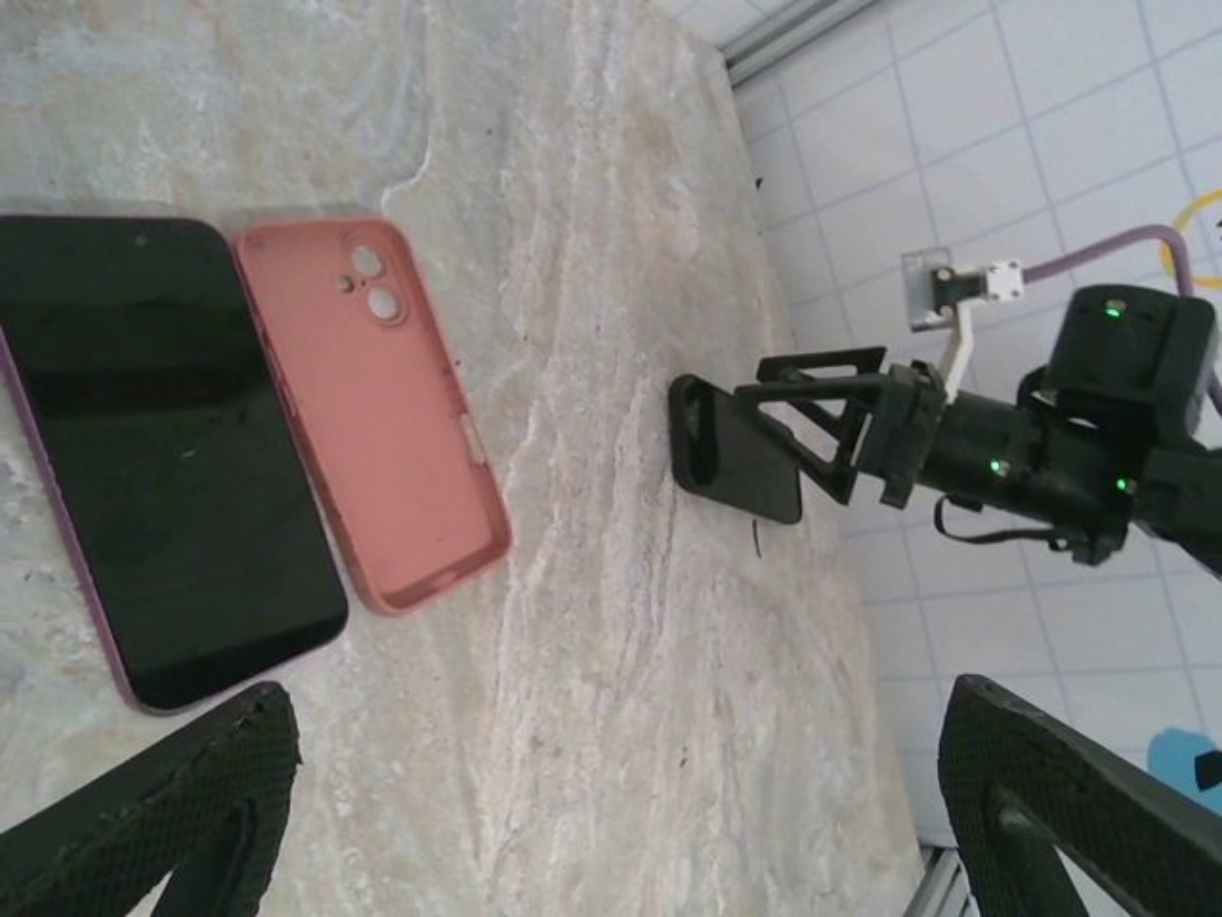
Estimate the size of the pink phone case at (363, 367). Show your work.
Physical size: about 15.2 cm
Opposite edges: (309, 220), (444, 589)
Size in pixels = sqrt((444 - 309)^2 + (589 - 220)^2) = 393 px
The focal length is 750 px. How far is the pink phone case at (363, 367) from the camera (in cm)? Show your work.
Depth = focal length * physical size / size in pixels = 750 * 15.2 / 393 = 29.0 cm
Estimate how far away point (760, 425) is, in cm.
39.5
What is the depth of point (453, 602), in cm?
30.1
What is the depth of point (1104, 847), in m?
0.065
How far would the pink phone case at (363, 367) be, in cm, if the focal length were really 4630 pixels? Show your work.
Depth = focal length * physical size / size in pixels = 4630 * 15.2 / 393 = 179.1 cm
